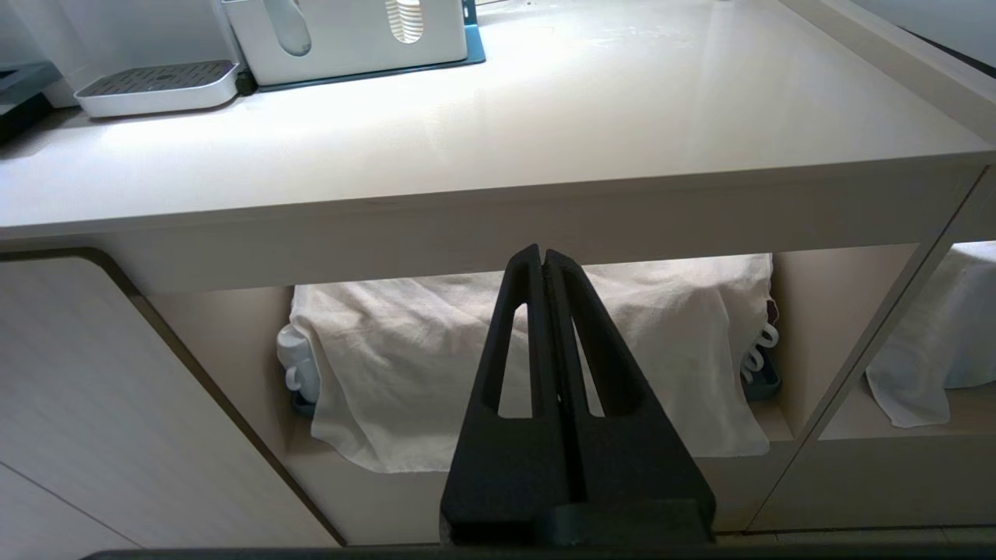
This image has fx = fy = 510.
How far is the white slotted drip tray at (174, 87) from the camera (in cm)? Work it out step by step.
True size ≈ 18.6 cm
Opposite edges: (76, 98), (235, 81)
Apparent size = √((235 - 76)² + (98 - 81)²) = 160 px
Depth = focal length × true size / apparent size = 510 × 18.6 / 160 = 59.3 cm
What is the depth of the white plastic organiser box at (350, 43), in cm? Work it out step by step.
True size ≈ 27.8 cm
Opposite edges: (240, 43), (467, 43)
Apparent size = 467 - 240 = 227 px
Depth = focal length × true size / apparent size = 510 × 27.8 / 227 = 62.5 cm
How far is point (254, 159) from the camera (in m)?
0.520
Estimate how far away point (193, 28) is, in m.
0.652
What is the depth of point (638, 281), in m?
0.755
